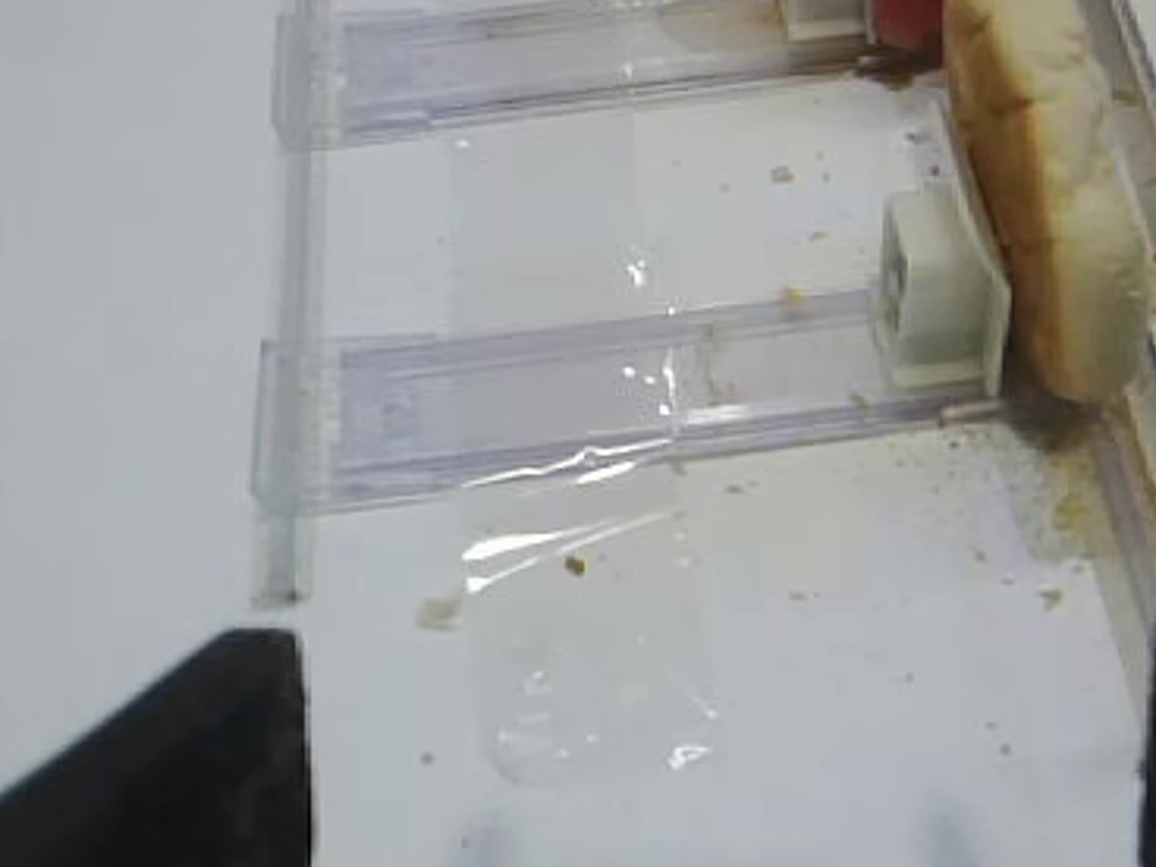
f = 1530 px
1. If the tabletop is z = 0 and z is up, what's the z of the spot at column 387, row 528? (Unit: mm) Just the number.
0
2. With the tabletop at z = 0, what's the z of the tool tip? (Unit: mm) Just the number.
159
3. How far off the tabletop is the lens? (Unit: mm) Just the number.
275
